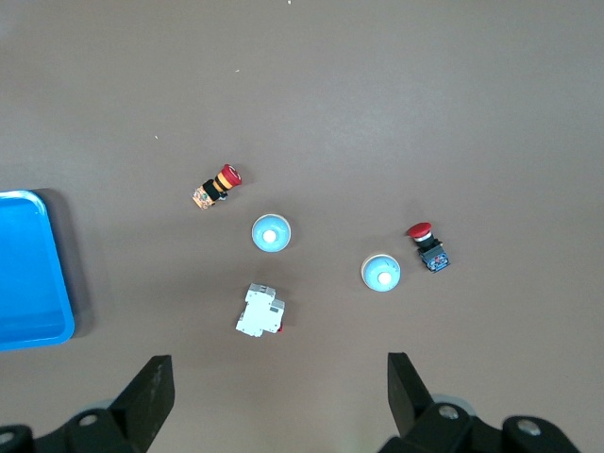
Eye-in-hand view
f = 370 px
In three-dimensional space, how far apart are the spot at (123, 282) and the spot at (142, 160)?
21.3 cm
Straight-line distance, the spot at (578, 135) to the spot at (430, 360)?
44.5 cm
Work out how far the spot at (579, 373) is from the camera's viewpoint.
65.1 cm
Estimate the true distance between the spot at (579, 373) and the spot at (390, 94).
59.8 cm
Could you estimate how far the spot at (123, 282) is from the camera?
62.8 cm
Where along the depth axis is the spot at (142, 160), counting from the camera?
59.1 cm
